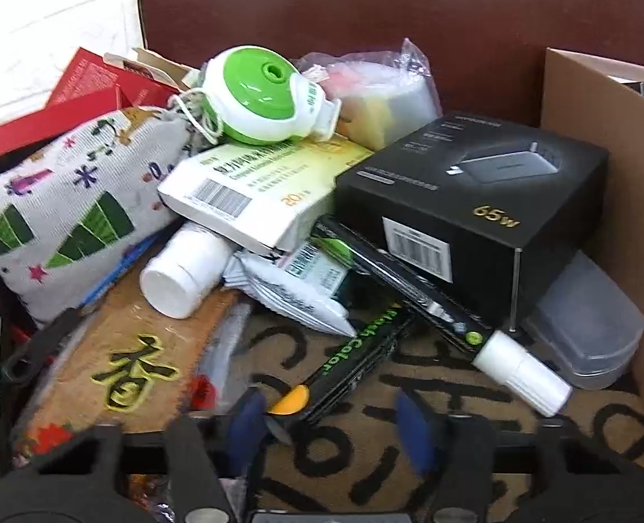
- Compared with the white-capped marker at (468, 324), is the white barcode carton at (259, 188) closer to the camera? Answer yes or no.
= no
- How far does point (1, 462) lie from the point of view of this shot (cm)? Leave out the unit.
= 10.5
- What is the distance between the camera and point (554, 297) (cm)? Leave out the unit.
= 16.5
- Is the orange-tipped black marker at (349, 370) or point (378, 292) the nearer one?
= orange-tipped black marker at (349, 370)
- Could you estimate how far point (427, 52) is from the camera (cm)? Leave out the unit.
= 27.6
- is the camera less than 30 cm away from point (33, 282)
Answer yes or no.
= yes
